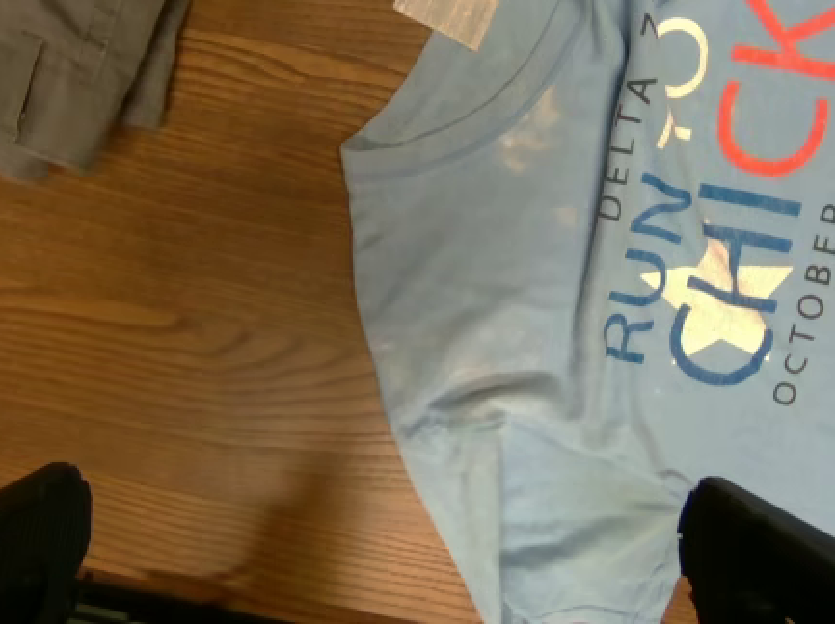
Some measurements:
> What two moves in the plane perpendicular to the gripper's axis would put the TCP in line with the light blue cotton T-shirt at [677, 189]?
Right 15.4cm, down 3.2cm.
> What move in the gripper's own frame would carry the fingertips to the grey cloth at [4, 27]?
Left 16.6cm, up 5.2cm, forward 21.7cm.
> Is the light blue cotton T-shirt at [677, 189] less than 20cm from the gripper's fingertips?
No.
